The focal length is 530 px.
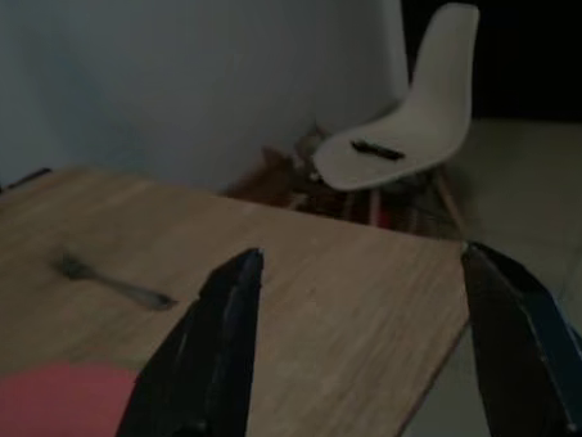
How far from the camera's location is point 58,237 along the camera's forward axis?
56.6cm

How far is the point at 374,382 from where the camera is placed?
307 mm

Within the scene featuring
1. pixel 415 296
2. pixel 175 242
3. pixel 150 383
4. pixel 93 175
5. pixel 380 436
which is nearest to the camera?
pixel 150 383

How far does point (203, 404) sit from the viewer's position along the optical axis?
68 mm

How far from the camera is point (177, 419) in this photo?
2.64 inches

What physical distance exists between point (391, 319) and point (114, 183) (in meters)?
0.445

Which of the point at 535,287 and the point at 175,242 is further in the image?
the point at 175,242

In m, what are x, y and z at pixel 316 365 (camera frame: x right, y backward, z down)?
(0.016, -0.328, 0.091)

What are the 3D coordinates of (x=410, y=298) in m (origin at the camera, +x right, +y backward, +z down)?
(0.082, -0.358, 0.055)

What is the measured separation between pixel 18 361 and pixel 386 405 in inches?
10.69

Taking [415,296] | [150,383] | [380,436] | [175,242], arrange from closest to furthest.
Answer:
[150,383] < [380,436] < [415,296] < [175,242]

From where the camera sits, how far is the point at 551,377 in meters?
0.069

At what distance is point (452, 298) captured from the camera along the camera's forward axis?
1.142 ft

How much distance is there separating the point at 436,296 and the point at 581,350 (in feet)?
0.952

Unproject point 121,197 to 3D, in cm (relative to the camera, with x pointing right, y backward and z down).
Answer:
(-19.6, -61.7, -2.5)

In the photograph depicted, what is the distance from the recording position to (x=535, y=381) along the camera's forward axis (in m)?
0.073

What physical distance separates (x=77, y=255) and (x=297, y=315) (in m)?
0.258

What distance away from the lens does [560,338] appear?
73 mm

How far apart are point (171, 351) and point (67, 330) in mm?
373

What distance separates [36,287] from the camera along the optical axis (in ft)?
1.587

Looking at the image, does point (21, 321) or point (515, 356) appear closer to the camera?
point (515, 356)

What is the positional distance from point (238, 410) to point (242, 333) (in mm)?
12

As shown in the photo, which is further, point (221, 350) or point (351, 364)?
point (351, 364)
